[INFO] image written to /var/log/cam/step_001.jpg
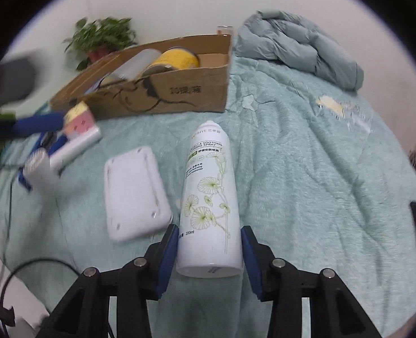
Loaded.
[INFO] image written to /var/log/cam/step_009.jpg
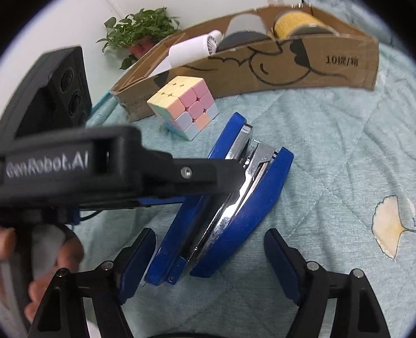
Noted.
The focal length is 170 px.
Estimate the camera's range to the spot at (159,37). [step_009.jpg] 76.2 cm.
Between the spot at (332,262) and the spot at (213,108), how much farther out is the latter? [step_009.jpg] 12.6 cm.
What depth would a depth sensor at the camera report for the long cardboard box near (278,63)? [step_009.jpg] 16.2 cm.
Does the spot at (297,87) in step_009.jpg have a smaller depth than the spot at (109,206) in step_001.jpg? Nope.
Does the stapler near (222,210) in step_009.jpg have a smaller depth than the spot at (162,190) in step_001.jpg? Yep.
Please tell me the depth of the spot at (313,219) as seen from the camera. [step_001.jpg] 13.9 cm.
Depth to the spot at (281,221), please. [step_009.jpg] 11.3 cm.
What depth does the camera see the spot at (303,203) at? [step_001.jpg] 15.2 cm.
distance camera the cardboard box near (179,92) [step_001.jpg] 23.8 cm.
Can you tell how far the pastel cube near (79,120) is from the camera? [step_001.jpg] 22.9 cm.
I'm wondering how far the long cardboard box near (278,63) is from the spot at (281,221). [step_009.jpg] 17.2 cm.
